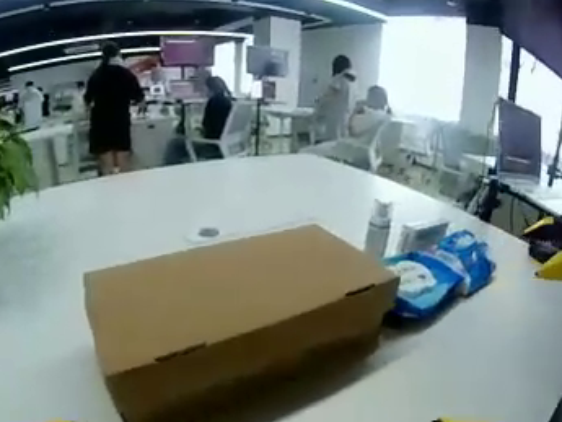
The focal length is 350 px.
(1) How far off is pixel x=197, y=349 from whoever took this picture?
A. 50.1 centimeters B. 4.8 centimeters C. 10.5 centimeters D. 22.9 centimeters
Solution: D.
(2) Can you see whether the box at x=230, y=313 or pixel x=487, y=334 is farther from the camera?
A. the box at x=230, y=313 B. pixel x=487, y=334
Solution: B.
(3) I want to know how far pixel x=56, y=398 is from the camera.
A. 14.0 centimeters B. 25.0 centimeters C. 79.0 centimeters D. 44.4 centimeters
Solution: B.
(4) quick q: pixel x=396, y=62 farther from cam than pixel x=479, y=170?
A. No B. Yes
Solution: B.
(5) depth of pixel x=523, y=199
A. 42.7 centimeters B. 78.0 centimeters C. 142.3 centimeters
Solution: B.
